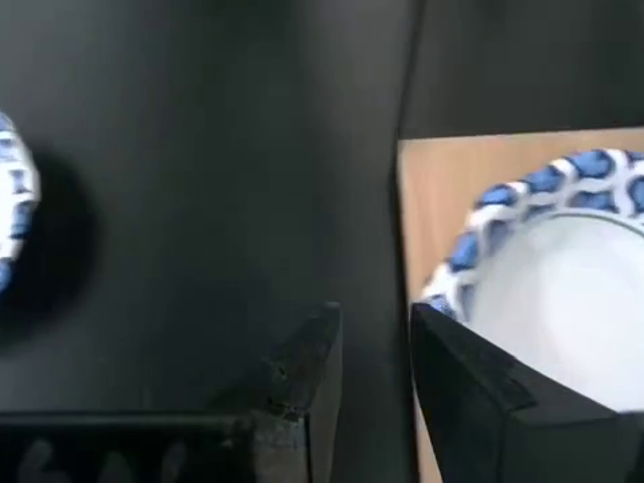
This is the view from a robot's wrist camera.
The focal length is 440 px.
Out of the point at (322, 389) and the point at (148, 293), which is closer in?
point at (322, 389)
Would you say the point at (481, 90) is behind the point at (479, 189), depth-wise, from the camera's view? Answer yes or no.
yes
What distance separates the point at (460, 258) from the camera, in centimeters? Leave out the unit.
21
